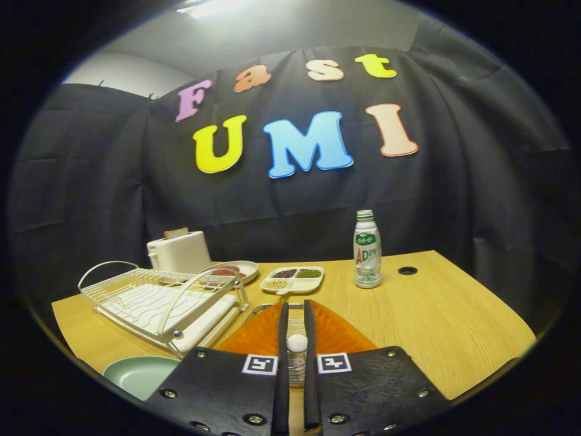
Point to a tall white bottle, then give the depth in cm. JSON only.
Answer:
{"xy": [367, 250], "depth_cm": 39.0}

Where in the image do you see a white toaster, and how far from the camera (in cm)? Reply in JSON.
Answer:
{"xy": [179, 251], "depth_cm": 54.9}

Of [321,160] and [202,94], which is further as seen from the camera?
[202,94]

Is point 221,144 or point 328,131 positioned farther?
point 221,144

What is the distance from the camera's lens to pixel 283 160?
0.77m

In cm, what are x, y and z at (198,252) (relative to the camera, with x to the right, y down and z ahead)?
(-32.6, 13.7, 63.7)

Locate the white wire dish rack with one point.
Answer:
(160,303)

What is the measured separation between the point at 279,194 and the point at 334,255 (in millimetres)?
355

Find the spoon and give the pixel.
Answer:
[296,344]

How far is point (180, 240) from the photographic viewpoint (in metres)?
0.56

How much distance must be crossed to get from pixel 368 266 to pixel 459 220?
53.2 centimetres

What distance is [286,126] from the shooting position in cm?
76.3

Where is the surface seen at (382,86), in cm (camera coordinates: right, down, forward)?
(41.5, -71.3, 64.5)

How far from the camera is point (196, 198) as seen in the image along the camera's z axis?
86.5 centimetres

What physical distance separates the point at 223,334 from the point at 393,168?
0.79 meters

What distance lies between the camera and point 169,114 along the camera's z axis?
2.967ft

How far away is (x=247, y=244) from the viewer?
825mm

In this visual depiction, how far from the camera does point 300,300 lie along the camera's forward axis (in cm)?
38.9

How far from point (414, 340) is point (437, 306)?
0.11m

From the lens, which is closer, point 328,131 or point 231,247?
point 328,131

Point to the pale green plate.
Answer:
(138, 372)

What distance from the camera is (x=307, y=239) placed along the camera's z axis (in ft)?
2.53
